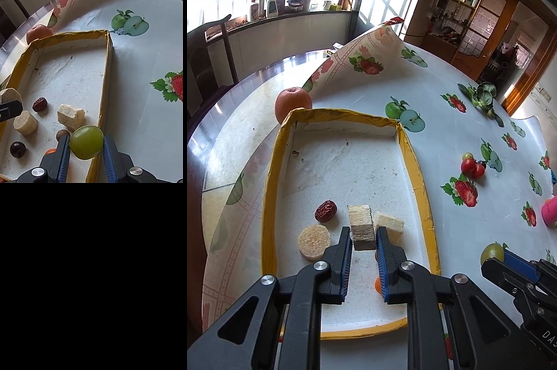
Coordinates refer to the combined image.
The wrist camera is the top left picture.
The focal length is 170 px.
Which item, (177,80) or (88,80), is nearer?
(177,80)

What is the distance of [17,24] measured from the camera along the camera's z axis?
1127 mm

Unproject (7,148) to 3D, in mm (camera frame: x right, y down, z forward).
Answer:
(-153, 105, 268)

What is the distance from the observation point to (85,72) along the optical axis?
0.317 m

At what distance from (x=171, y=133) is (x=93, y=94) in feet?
0.463

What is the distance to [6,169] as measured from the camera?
0.244 metres

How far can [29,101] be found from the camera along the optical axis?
32.0cm

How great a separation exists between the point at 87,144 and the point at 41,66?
28.9 cm

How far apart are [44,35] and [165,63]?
278mm

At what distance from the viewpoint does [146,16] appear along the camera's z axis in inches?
13.45

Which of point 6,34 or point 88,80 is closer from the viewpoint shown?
point 88,80

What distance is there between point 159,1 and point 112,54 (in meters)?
0.194

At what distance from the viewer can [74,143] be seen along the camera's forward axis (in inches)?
4.75

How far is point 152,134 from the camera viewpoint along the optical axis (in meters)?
0.216

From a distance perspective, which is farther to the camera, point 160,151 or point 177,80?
point 177,80

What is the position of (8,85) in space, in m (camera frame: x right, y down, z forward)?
(-0.163, -0.013, 0.300)

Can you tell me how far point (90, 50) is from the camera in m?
0.345
